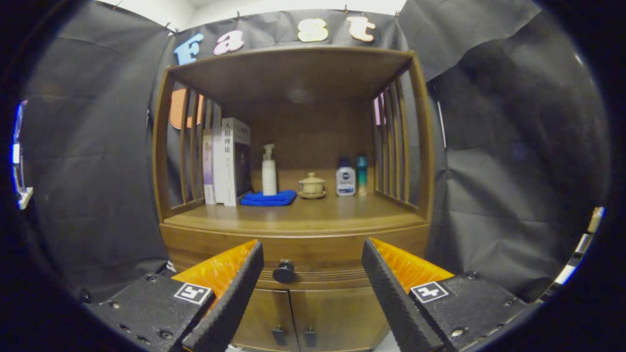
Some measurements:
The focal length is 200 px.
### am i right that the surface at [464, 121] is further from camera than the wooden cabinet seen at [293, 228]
Yep.

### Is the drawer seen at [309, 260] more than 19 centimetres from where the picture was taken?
Yep.

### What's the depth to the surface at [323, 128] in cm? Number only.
66.1

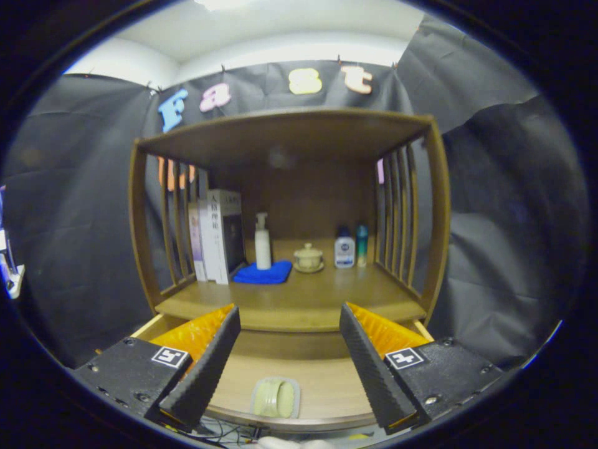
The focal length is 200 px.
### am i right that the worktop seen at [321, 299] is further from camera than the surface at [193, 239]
Nope.

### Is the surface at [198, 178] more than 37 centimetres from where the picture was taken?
Yep.

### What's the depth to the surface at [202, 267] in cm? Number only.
48.1

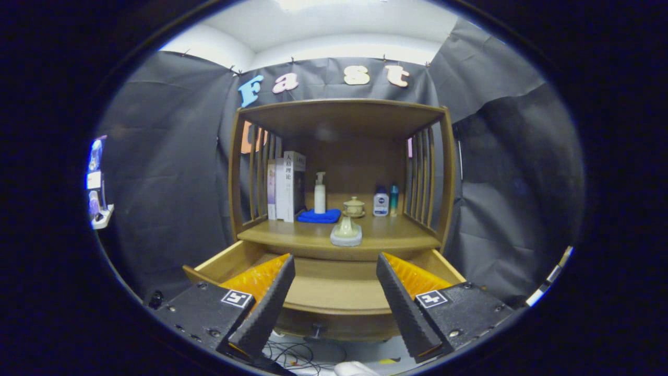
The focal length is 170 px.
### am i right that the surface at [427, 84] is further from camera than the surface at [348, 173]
Yep.

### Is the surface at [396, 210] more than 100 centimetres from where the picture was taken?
Nope.

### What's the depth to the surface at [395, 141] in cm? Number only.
66.5

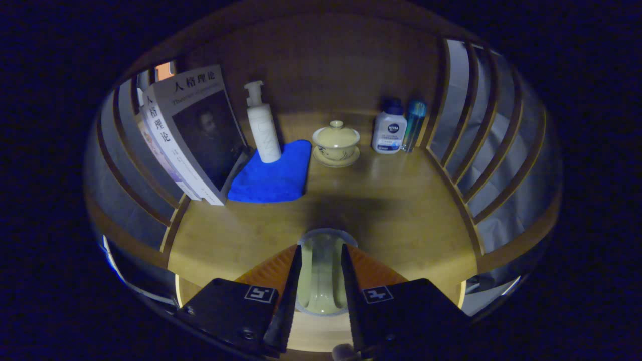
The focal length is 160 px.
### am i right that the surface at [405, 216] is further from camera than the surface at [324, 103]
Nope.

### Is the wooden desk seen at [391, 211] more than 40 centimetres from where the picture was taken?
Nope.

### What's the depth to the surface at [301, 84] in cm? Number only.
23.0

